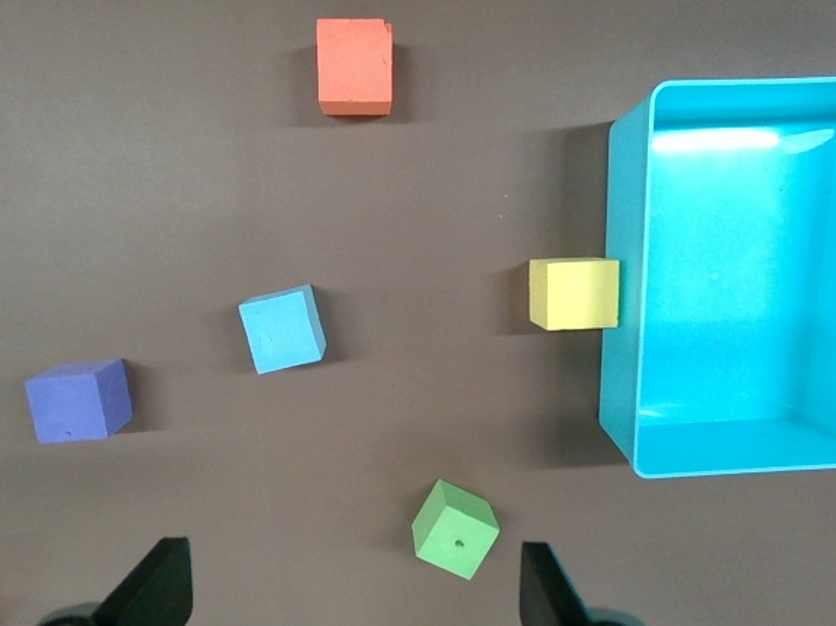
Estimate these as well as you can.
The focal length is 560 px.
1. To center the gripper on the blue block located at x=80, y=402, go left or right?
Going by the photo, left.
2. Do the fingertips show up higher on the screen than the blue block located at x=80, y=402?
No.
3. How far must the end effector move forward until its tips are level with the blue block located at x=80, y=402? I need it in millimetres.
The blue block located at x=80, y=402: 324 millimetres.
